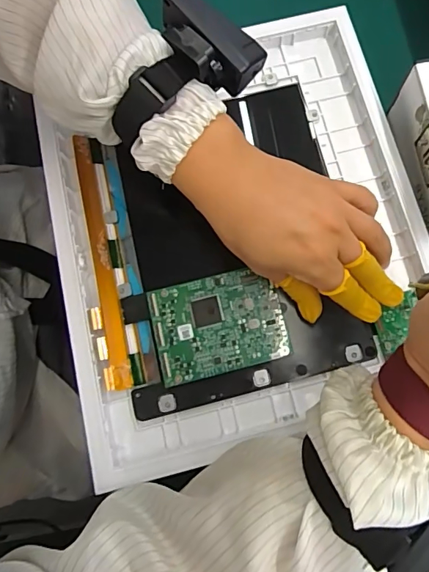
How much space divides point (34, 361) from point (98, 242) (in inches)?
9.37

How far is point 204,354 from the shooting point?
326mm

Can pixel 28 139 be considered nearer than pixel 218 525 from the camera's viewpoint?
No

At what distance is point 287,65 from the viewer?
362 mm

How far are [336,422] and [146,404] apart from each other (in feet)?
0.53

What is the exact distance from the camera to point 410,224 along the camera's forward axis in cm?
31.9

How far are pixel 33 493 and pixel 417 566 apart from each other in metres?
0.44

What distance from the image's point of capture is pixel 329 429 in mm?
211

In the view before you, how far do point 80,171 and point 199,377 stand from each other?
7.36 inches

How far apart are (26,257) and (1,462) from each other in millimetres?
225

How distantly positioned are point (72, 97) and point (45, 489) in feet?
1.49

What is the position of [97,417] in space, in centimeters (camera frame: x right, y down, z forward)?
(-7.9, 8.9, 32.4)

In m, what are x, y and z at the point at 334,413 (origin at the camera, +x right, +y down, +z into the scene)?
(0.059, 0.061, 0.216)

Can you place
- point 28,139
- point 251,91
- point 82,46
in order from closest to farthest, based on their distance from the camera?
point 82,46
point 251,91
point 28,139

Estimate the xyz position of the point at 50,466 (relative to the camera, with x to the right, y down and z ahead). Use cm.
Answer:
(-17.9, 19.7, 52.8)

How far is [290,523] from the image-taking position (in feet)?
0.75

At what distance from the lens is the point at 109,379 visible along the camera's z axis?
0.33 meters

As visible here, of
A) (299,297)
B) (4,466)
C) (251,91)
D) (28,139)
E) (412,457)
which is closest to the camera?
(412,457)

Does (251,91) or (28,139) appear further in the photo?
(28,139)

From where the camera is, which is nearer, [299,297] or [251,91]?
[299,297]

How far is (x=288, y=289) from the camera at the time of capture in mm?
310

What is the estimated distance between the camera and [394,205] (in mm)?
328

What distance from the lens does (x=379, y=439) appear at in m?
0.21
